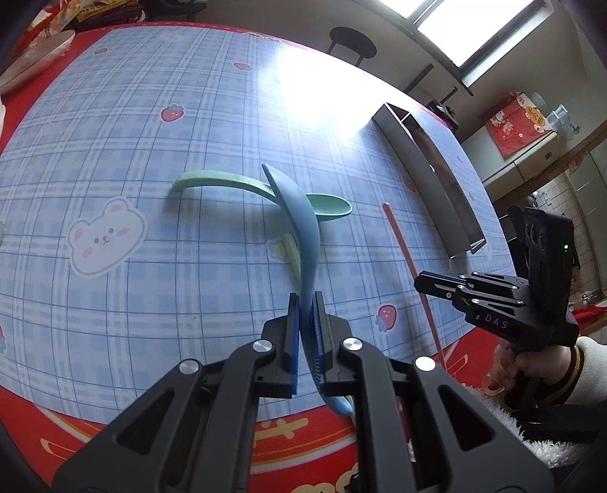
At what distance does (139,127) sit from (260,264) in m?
0.178

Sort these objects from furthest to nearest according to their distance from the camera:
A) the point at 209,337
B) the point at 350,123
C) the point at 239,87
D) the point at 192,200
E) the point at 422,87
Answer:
1. the point at 422,87
2. the point at 350,123
3. the point at 239,87
4. the point at 192,200
5. the point at 209,337

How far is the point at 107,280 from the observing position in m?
0.114

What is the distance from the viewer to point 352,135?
0.987 feet

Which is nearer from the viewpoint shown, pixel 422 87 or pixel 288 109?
pixel 288 109

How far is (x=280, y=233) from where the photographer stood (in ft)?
0.620

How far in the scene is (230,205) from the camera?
17.8 centimetres

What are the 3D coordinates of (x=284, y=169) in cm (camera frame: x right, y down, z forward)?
(-1.8, -7.2, 21.8)

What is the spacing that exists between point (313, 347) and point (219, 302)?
72 mm

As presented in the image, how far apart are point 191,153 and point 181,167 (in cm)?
1.9

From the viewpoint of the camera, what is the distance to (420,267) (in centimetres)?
25.5

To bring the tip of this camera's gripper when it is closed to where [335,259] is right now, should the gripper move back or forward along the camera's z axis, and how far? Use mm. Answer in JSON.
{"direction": "forward", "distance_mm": 72}

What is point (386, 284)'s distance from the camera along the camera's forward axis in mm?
220

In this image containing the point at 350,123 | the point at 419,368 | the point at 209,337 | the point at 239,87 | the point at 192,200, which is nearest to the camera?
the point at 419,368

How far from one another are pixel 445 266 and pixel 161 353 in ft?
1.100

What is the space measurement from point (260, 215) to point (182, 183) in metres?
0.068

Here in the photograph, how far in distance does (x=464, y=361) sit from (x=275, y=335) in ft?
1.011

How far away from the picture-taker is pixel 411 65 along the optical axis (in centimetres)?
106.3

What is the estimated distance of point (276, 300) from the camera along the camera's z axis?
16.5 centimetres

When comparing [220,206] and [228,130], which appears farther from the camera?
[228,130]

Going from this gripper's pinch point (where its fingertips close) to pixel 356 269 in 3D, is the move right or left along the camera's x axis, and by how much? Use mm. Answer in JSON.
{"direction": "right", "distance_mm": 48}

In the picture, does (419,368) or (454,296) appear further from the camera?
(454,296)

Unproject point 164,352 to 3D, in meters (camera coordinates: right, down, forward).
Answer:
(-0.087, 0.069, 0.117)

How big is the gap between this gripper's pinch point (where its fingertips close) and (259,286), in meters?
0.046

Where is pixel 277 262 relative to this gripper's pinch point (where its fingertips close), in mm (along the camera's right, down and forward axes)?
(-19, -20, 47)

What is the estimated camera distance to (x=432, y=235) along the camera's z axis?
0.972ft

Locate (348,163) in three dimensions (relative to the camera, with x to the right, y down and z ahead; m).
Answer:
(0.055, -0.097, 0.267)
